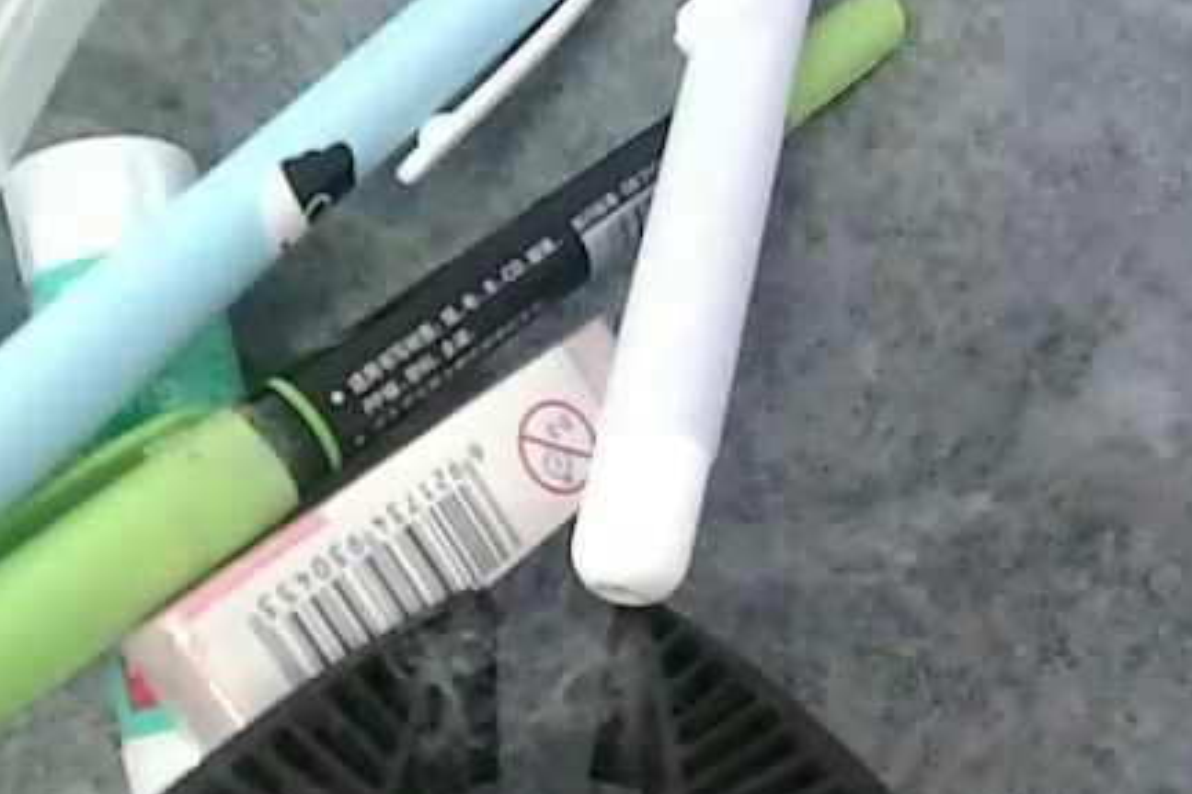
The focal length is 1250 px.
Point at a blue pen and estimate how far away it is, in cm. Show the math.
Pixel: (153, 323)
Opposite edges: (108, 248), (187, 341)
Size in the image = sqrt((187 - 108)**2 + (341 - 248)**2) = 122 px
Actual size ~ 1.2 cm
Distance = focal length * actual size / size in the image = 1250 * 1.2 / 122 = 12.3 cm
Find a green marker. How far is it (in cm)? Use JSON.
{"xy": [95, 574], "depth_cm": 12.0}
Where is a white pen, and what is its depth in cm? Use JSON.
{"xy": [716, 246], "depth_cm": 13.3}
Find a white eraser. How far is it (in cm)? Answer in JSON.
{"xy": [387, 574], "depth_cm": 12.6}
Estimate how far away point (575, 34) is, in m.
0.158
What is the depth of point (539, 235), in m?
0.144
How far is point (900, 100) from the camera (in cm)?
16.3
